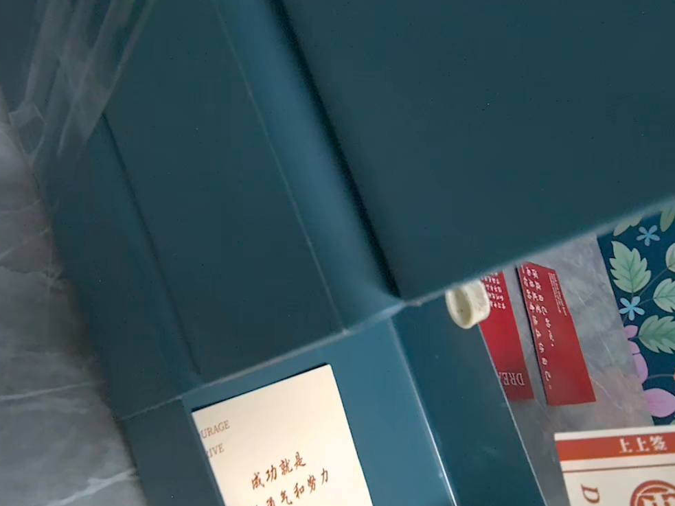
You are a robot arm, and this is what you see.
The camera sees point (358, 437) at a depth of 26.0 cm.
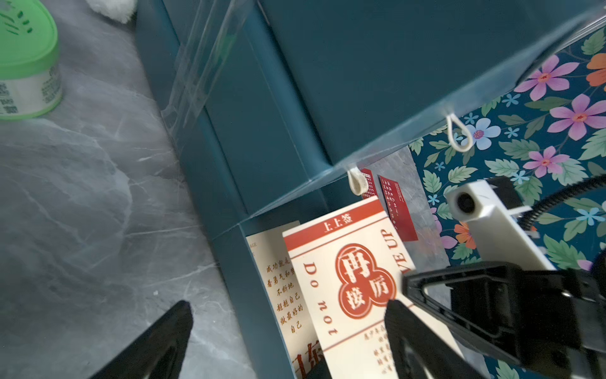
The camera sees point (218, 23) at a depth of 11.9 cm.
